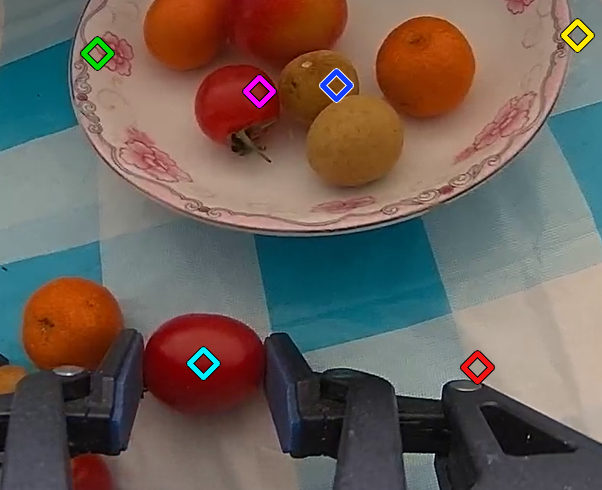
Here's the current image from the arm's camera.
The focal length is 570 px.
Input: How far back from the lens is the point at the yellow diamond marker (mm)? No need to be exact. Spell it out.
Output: one hundred ninety-nine millimetres
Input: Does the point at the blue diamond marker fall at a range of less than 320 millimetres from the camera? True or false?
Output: true
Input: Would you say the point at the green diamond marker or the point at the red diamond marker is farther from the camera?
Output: the point at the green diamond marker
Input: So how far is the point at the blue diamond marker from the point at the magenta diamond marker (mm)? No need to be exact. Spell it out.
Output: twenty-five millimetres
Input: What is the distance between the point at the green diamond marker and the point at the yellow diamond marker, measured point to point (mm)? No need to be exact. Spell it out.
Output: one hundred ninety-one millimetres
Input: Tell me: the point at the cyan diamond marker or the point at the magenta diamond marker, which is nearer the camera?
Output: the point at the cyan diamond marker
